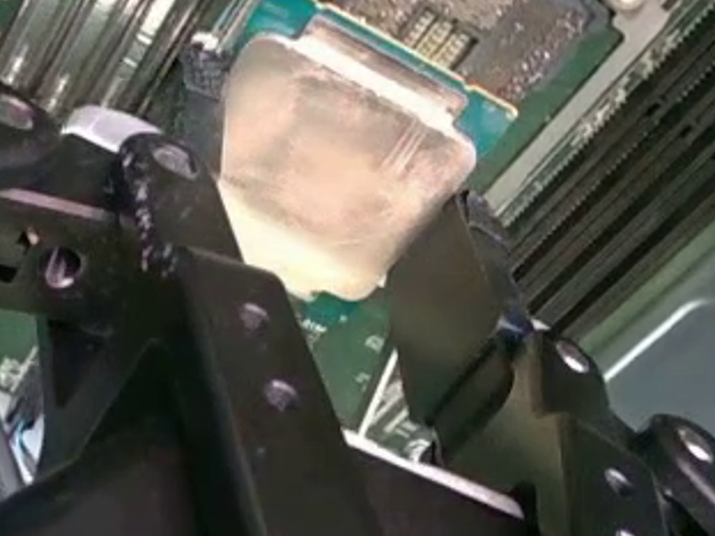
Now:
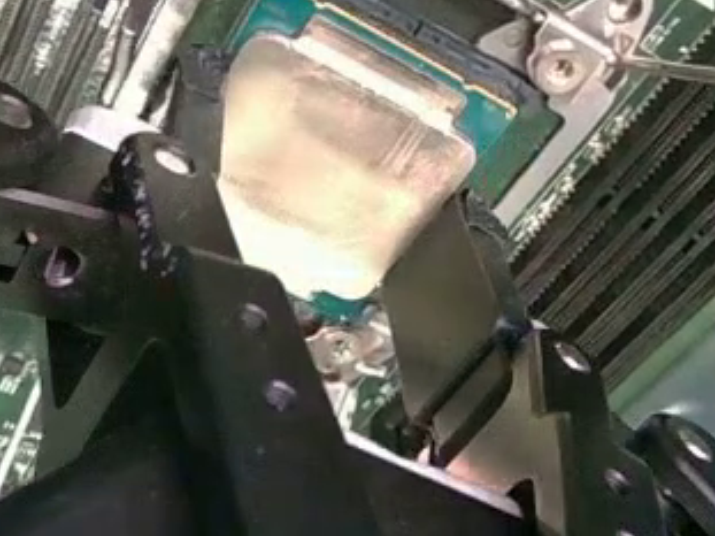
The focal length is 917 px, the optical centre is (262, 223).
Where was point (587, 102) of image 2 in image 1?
[644, 22]
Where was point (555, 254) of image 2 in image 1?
[603, 157]
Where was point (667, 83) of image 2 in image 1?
out of view
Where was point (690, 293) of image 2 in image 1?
[714, 199]
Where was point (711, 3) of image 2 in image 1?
out of view
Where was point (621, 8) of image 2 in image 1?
out of view
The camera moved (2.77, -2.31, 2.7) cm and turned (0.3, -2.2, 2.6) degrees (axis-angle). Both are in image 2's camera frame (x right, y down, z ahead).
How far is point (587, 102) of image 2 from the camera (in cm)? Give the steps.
Match in image 1: (644, 22)
Lens distortion: small
Corrected for the turn = (644, 22) rotated by (-0.3, 2.2, -2.6) degrees = (676, 6)
Shift in y = 6 − 102 = -96 px
Pixels from centre = 6 − 223 = -217 px
Depth = (focal length × move down − pixels from centre × move ahead) ÷ shift = (917 × (-2.31) − (-217) × 2.7) ÷ (-96) = (-2118.27 − (-585.9)) ÷ (-96) = -1532.37 ÷ (-96) = 16.0 cm
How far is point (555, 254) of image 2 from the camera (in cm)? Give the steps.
Match in image 1: (603, 157)
Lens distortion: small
Corrected for the turn = (603, 157) rotated by (-0.3, 2.2, -2.6) degrees = (640, 144)
Shift in y = 144 − 254 = -110 px
Pixels from centre = 144 − 223 = -79 px
Depth = (focal length × move down − pixels from centre × move ahead) ÷ shift = (917 × (-2.31) − (-79) × 2.7) ÷ (-110) = (-2118.27 − (-213.3)) ÷ (-110) = -1904.97 ÷ (-110) = 17.3 cm
